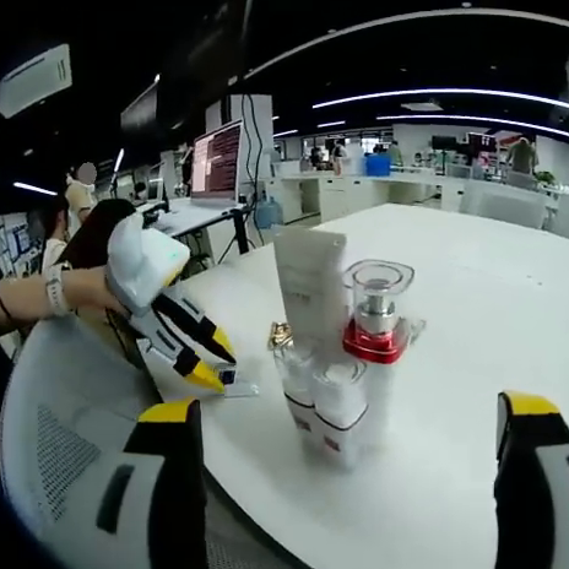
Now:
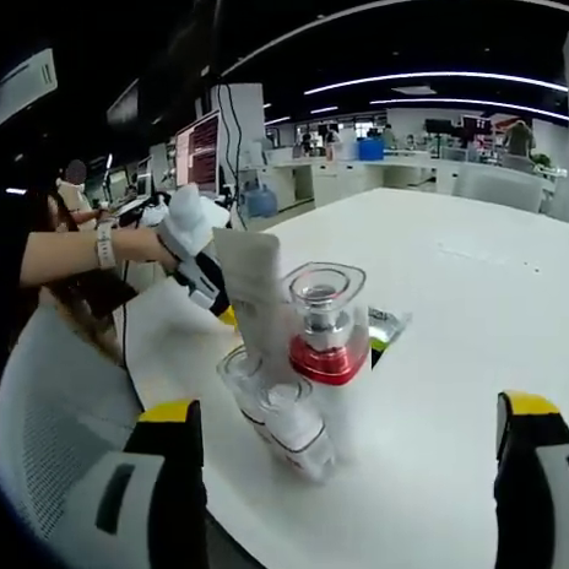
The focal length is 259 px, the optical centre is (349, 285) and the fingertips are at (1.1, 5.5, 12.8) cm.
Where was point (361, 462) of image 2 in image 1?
[386, 451]
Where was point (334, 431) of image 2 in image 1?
[370, 416]
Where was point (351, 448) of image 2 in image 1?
[380, 436]
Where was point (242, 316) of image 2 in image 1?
[295, 307]
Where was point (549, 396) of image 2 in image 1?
[550, 397]
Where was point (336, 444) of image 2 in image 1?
[369, 430]
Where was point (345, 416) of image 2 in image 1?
[380, 403]
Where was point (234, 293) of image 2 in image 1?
[289, 286]
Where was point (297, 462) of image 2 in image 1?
[336, 444]
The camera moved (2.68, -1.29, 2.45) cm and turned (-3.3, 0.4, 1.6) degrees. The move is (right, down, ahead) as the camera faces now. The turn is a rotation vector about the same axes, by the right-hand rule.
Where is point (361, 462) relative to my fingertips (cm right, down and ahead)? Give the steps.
Match in image 1: (386, 451)
Lens distortion: too large to triangulate
Depth by eye ≈ 18.0 cm
Right of the camera ≈ 1.0 cm
Down from the camera ≈ 14.9 cm
Offset = (right, down, depth) - fingertips = (1.0, 14.9, 18.0) - (1.1, 5.5, 12.8) = (-0.1, 9.4, 5.2) cm
Between the fingers? no
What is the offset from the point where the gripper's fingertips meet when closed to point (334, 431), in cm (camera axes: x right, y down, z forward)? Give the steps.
Match in image 1: (370, 416)
Lens distortion: too large to triangulate
Depth by eye ≈ 14.7 cm
Right of the camera ≈ -1.0 cm
Down from the camera ≈ 9.4 cm
Offset = (right, down, depth) - fingertips = (-1.0, 9.4, 14.7) - (1.1, 5.5, 12.8) = (-2.1, 3.9, 1.9) cm
Between the fingers? no
